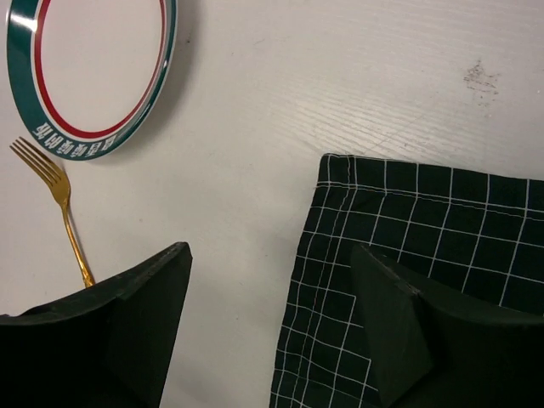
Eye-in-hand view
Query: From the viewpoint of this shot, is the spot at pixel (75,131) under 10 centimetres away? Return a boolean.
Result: false
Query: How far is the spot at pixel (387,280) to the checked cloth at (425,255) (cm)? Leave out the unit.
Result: 9
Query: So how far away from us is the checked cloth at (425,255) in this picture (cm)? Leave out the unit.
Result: 18
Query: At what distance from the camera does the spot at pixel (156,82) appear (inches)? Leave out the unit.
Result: 9
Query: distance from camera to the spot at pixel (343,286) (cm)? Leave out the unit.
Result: 20
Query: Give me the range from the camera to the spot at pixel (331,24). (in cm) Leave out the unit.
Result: 20
